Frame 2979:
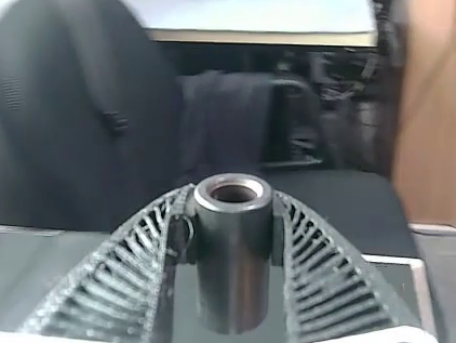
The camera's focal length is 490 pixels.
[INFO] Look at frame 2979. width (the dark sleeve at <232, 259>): 0.02 m.
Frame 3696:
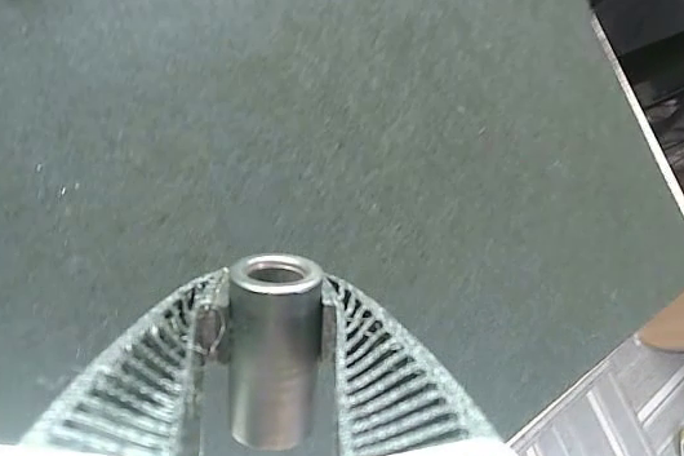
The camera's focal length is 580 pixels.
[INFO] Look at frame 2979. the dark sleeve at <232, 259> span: 0.04 m.
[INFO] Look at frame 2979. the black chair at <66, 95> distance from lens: 0.54 m.
